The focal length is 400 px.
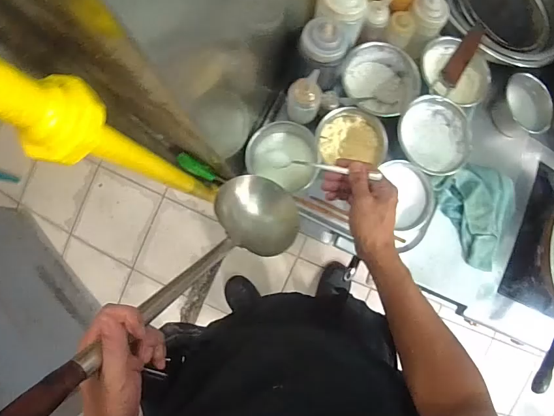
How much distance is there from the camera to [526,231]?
73.1 cm

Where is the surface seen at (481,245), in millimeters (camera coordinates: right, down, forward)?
(393, 73, 700)

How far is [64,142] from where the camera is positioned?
0.717ft

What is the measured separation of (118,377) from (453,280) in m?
0.649

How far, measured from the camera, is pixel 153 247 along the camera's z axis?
1.441m

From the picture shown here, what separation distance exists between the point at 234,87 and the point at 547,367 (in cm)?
75.9

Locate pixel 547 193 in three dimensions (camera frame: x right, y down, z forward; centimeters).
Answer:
(59.1, -2.7, 73.2)

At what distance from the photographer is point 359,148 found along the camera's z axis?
2.270 ft

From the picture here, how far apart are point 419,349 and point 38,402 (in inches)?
15.43

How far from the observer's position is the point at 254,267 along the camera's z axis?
1.459 metres

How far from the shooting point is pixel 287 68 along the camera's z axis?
69.7cm

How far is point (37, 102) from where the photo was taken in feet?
0.606

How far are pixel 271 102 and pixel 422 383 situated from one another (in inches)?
21.24

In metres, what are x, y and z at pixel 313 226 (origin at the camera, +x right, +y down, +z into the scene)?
(0.068, 0.034, 0.753)

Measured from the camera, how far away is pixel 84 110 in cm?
21.9

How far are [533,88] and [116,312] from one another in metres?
0.793

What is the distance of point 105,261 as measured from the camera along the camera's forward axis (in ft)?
4.812

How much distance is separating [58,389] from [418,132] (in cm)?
69.2
